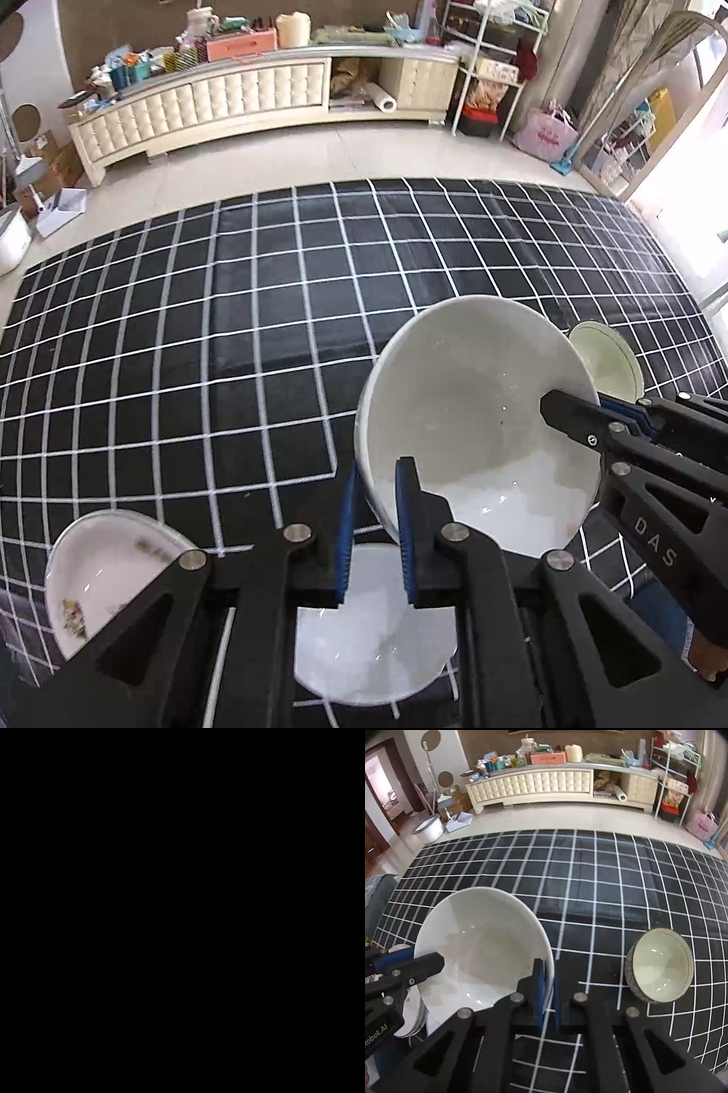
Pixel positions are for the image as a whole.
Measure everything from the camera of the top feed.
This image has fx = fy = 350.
camera to the white plate near (370, 644) distance pls
I'd estimate 19.0 centimetres.
Tell me the distance between the camera and the black grid-checked tablecloth near (201, 348).
Roughly 29.4 centimetres from the viewpoint.
Depth to the large white bowl near (473, 426), please.
I'd say 16.4 centimetres.
